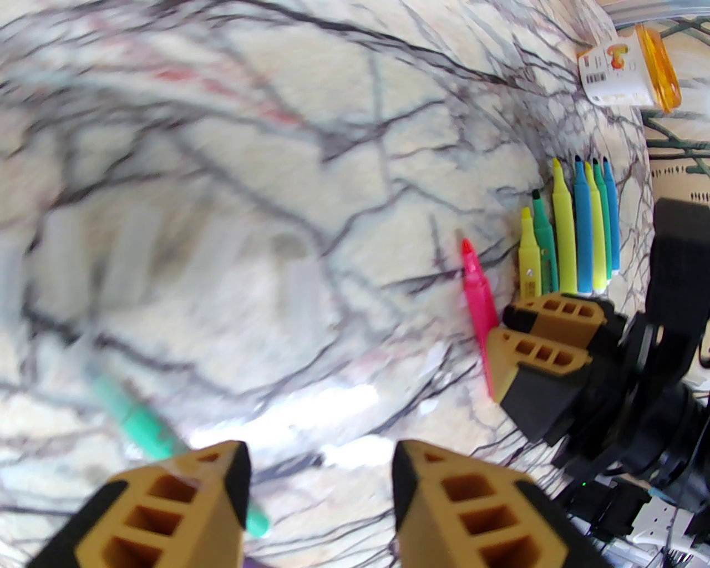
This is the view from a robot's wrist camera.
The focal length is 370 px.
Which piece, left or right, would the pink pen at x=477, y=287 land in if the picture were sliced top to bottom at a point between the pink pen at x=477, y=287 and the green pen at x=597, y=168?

left

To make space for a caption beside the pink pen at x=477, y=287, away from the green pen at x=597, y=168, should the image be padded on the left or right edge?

left

